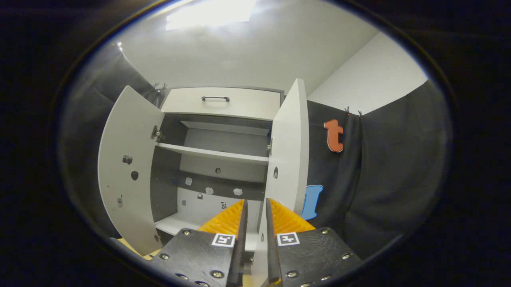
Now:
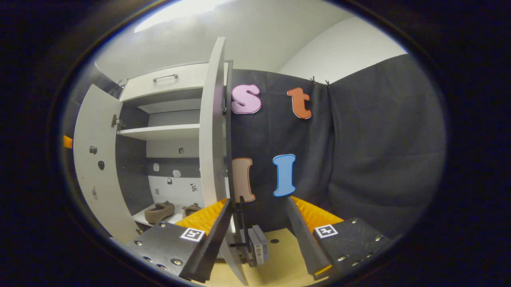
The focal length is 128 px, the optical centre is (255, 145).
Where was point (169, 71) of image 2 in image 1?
[219, 91]
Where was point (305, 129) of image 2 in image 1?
[336, 162]
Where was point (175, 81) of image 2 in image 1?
[226, 106]
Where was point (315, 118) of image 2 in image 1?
[346, 151]
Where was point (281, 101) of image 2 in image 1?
[317, 133]
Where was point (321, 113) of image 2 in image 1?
[352, 146]
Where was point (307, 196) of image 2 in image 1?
[323, 222]
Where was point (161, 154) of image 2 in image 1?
[196, 170]
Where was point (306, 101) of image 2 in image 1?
[339, 134]
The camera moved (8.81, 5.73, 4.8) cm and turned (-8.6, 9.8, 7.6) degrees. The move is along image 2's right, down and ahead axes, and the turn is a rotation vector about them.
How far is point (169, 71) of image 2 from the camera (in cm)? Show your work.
Same point in image 1: (219, 91)
Lens distortion: too large to triangulate
Estimated depth ~ 34.0 cm
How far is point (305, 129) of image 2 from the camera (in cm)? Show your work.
Same point in image 1: (336, 162)
Lens distortion: too large to triangulate
Estimated depth ~ 75.6 cm
